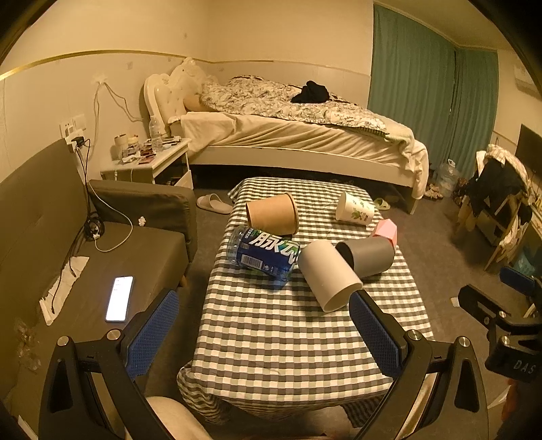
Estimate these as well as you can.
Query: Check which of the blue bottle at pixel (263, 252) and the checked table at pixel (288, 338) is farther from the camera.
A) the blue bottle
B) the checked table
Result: A
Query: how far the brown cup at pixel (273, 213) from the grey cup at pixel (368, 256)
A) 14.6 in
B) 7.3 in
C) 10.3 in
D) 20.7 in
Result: B
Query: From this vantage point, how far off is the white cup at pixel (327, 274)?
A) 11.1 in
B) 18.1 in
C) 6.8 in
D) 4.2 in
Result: A
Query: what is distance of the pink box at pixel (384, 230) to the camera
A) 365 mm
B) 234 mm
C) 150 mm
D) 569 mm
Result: A
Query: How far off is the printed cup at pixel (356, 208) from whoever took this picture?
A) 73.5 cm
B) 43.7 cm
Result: B
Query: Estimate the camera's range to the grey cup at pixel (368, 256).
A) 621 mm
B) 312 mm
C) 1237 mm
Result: B
